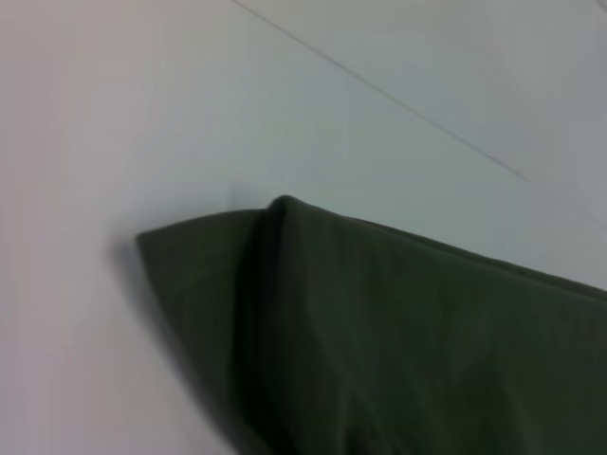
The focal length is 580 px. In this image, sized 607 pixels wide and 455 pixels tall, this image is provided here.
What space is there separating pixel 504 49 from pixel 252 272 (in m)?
0.427

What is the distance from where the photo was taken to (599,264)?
0.441 m

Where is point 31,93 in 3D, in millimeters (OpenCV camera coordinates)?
(-91, -48, 201)

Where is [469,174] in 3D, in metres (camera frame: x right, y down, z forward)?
(0.113, -0.037, 0.382)

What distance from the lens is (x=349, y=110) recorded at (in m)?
0.327

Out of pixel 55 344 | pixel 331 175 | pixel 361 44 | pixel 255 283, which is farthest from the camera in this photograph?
pixel 361 44

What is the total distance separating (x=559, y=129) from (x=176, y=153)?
0.424 metres

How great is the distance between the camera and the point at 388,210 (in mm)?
306

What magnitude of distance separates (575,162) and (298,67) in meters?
0.319

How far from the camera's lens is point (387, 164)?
32.5cm

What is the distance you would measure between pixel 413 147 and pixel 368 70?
2.24 inches

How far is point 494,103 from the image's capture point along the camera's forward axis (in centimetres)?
46.8

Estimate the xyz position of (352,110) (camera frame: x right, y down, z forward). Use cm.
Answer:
(3.1, -6.9, 32.9)

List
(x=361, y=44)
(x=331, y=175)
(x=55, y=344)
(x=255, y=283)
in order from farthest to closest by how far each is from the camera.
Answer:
(x=361, y=44) > (x=331, y=175) > (x=255, y=283) > (x=55, y=344)

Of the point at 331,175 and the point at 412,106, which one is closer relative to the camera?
the point at 331,175

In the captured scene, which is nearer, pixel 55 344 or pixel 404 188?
pixel 55 344

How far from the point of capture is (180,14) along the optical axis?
0.273 meters

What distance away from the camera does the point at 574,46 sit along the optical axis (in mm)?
722

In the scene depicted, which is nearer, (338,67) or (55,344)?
(55,344)

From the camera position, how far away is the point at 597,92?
68.5cm

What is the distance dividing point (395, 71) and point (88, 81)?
22.6 cm

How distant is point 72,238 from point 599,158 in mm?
534

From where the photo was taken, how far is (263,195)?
0.252 m
